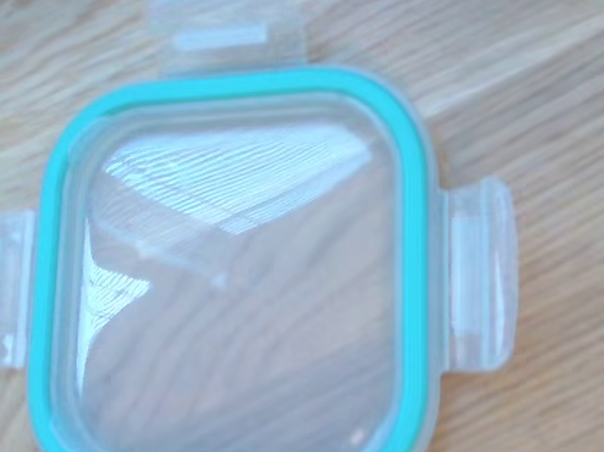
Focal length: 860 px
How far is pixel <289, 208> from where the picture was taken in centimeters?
About 26.4 cm.

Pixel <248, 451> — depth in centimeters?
About 25.3 cm.

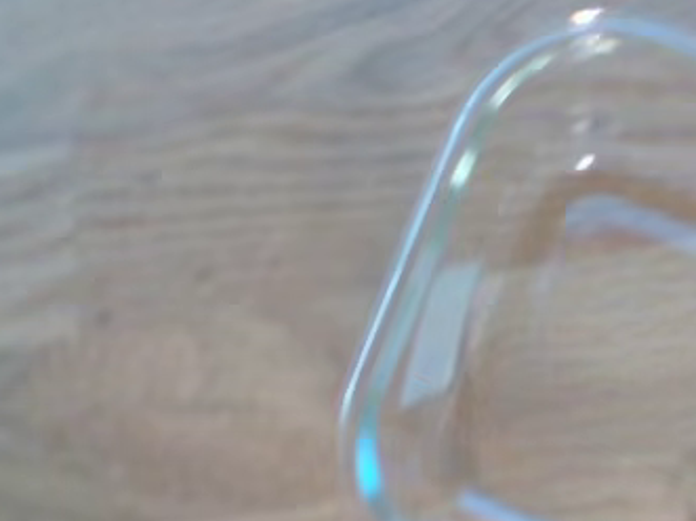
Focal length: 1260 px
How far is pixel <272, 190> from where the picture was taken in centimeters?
About 33.7 cm.

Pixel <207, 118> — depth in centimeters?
About 34.4 cm.

